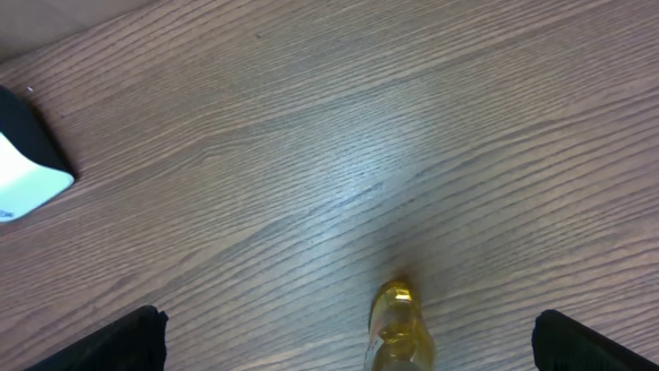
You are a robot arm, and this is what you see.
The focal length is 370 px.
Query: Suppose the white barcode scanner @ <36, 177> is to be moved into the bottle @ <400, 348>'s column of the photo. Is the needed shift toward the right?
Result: Yes.
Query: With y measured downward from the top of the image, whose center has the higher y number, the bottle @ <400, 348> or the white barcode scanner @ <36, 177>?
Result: The bottle.
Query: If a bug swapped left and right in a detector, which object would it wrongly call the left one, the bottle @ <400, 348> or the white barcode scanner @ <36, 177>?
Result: The bottle.
